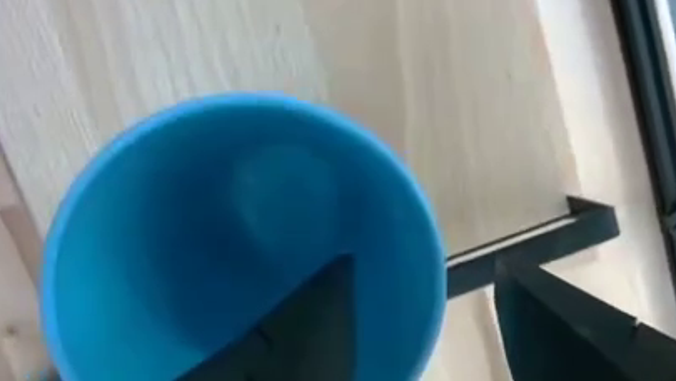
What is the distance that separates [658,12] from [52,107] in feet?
1.208

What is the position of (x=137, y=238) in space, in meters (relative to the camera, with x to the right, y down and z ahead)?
(-0.048, 0.011, 0.137)

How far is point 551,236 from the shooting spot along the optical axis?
0.190 metres

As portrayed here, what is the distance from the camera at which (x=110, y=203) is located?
0.121 metres

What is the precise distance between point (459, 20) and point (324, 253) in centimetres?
10.9

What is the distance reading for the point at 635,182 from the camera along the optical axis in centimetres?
37.4

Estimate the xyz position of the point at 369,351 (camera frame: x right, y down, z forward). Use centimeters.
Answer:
(0.8, 3.9, 13.2)

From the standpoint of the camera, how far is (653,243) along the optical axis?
37.9 centimetres

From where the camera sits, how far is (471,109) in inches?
8.49

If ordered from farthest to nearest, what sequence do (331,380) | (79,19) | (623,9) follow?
1. (623,9)
2. (79,19)
3. (331,380)

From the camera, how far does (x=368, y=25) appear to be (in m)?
0.207

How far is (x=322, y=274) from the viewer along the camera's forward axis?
9.4cm

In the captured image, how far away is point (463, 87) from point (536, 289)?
5.54 inches

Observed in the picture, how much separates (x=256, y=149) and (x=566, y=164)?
280 millimetres

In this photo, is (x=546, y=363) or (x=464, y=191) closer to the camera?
(x=546, y=363)

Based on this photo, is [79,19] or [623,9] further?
[623,9]

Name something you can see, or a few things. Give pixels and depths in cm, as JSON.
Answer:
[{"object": "blue cup", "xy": [232, 248], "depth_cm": 16.5}]

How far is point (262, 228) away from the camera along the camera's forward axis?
0.547 feet
